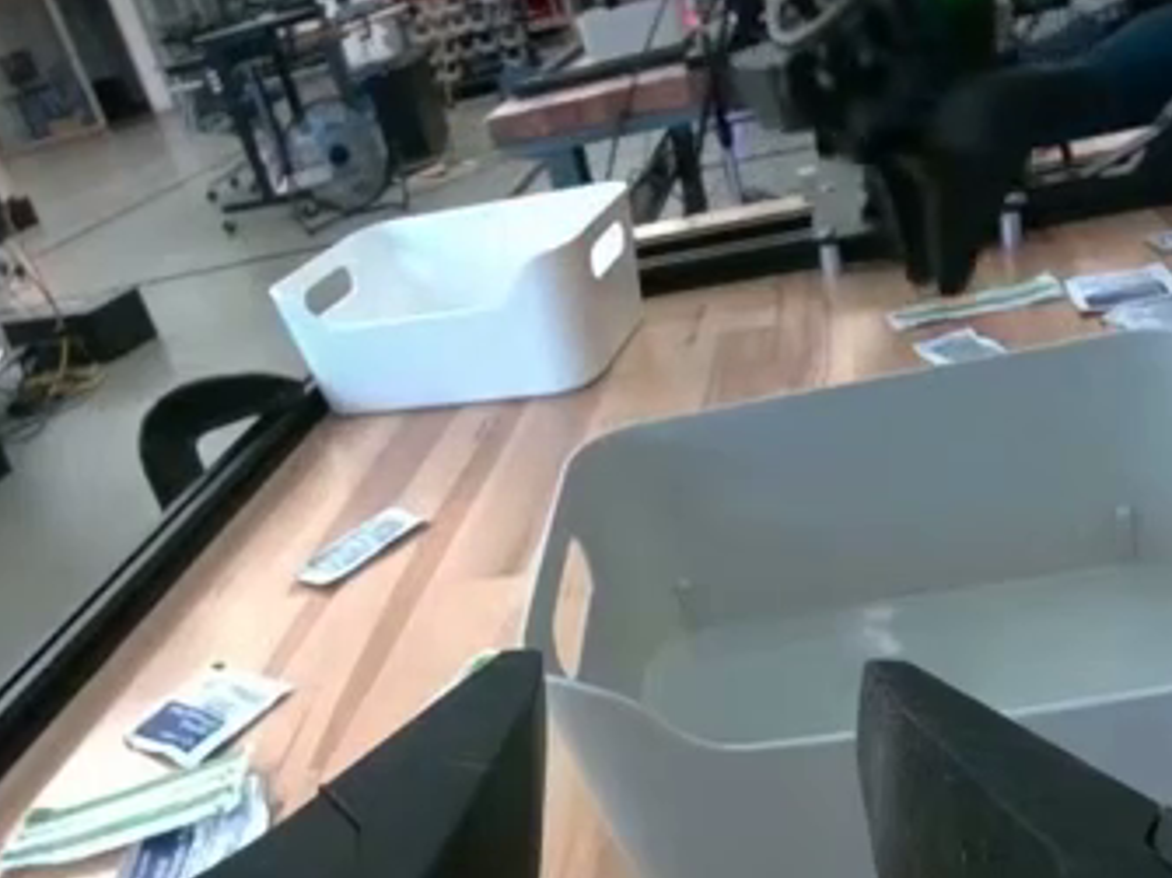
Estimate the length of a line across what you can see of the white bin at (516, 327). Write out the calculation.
Physical size: about 20.5 cm
Edges: (293, 338), (634, 278)
Size in the image = sqrt((634 - 293)^2 + (338 - 278)^2) = 346 px
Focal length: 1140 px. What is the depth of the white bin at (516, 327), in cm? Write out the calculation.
Depth = focal length * physical size / size in the image = 1140 * 20.5 / 346 = 67.5 cm
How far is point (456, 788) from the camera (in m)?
0.08
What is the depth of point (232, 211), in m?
4.11
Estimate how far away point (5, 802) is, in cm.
42.1
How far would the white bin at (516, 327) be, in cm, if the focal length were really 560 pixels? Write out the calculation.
Depth = focal length * physical size / size in the image = 560 * 20.5 / 346 = 33.2 cm
